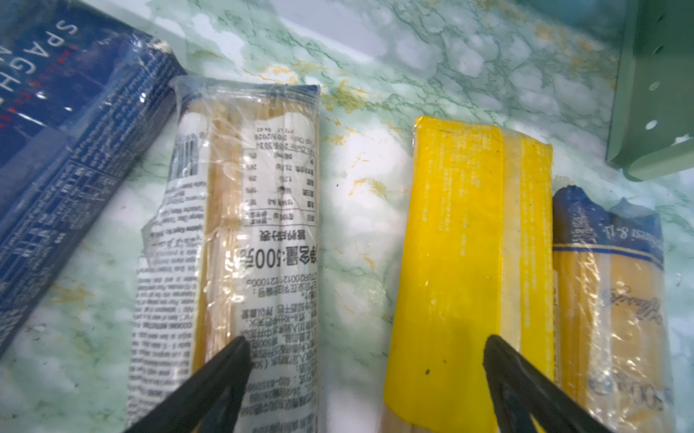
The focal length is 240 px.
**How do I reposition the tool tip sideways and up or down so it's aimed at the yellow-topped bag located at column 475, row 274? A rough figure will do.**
Approximately 2 in to the right and 0 in up.

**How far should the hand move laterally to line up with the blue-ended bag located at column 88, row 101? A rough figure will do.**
It comes to 5 in to the left.

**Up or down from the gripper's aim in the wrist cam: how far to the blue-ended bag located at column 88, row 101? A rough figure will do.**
A correction of 3 in up.

